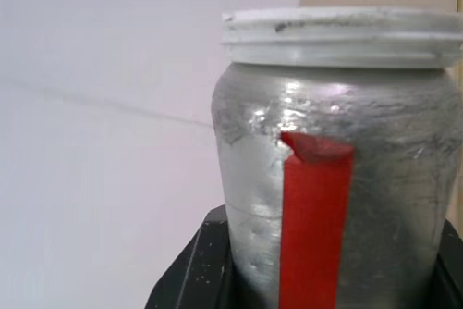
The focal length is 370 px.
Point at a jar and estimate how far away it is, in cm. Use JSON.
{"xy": [335, 199], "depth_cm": 5.6}
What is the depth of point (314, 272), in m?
0.059
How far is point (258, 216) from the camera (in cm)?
6.0
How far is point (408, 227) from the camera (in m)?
0.059
